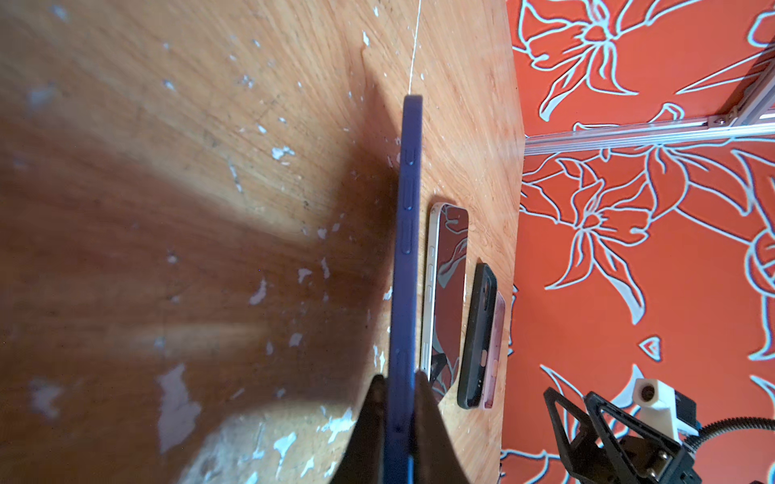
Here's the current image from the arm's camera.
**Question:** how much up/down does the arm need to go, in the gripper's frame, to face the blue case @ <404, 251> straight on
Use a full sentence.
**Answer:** On the wrist cam picture, the blue case @ <404, 251> is away from where the fingers aim, vertically, by 4.3 cm up.

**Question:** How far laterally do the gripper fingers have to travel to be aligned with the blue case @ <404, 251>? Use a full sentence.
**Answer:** With respect to the gripper tips, the lateral displacement of the blue case @ <404, 251> is 0.4 cm right.

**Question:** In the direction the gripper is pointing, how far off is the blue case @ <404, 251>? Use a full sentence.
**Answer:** Ignoring sideways offset, the blue case @ <404, 251> is ahead of the fingertips along the tool axis by 1.6 cm.

